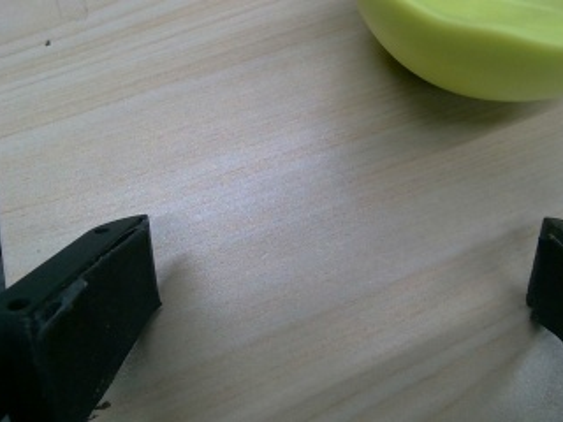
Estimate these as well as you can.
1. Depth estimate for point x=236, y=132, please.
about 0.12 m
2. Depth estimate for point x=345, y=308, please.
about 0.10 m
3. Depth estimate for point x=556, y=199, please.
about 0.10 m
4. Depth estimate for point x=270, y=169, please.
about 0.11 m
